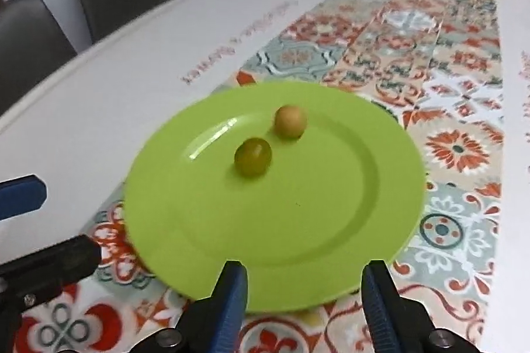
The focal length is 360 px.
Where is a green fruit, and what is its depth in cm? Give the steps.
Position in the image: (252, 159)
Endpoints: (253, 137), (253, 177)
Span in pixels = 177 − 137 = 40 px
Actual span ≈ 2.9 cm
Distance from the camera = focal length × actual span ÷ span in pixels = 360 × 2.9 ÷ 40 = 26.1 cm
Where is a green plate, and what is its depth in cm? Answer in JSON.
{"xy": [336, 202], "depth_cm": 25.3}
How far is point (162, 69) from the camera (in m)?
0.413
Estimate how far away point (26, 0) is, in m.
0.599
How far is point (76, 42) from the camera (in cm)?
86.5
